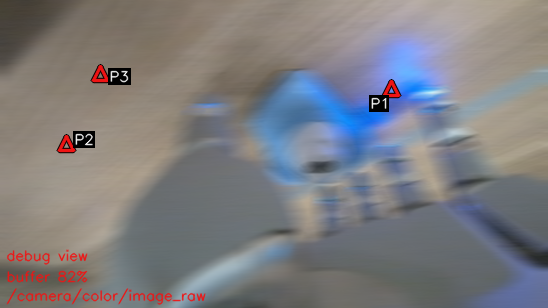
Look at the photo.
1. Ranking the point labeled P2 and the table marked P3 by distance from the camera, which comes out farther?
Ranking the point labeled P2 and the table marked P3 by depth, the farther comes out as the point labeled P2.
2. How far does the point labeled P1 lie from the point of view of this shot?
The point labeled P1 is at a depth of 17.6 centimetres.
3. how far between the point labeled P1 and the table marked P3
The table marked P3 lies at a distance from the point labeled P1 of about 18.4 centimetres.
